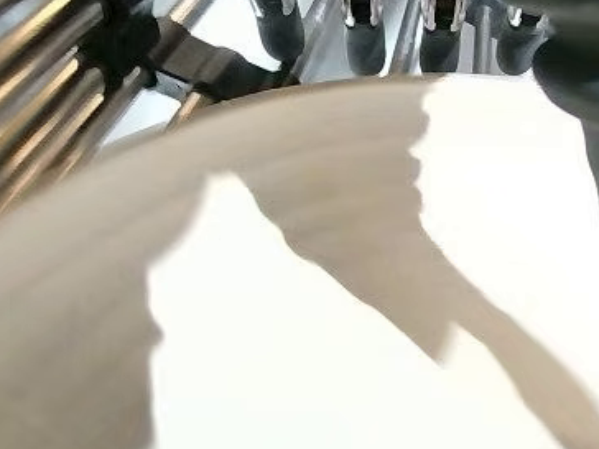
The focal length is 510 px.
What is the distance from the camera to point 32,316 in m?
0.118

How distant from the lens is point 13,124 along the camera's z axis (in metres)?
0.106

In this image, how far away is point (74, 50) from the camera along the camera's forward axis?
0.110 meters

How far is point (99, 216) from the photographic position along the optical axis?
117mm

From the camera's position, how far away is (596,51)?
5.0 cm

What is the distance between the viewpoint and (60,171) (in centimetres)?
11.4

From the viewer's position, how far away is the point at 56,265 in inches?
4.61

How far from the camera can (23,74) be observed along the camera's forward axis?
10.1 centimetres

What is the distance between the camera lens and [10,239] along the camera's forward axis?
0.110 meters
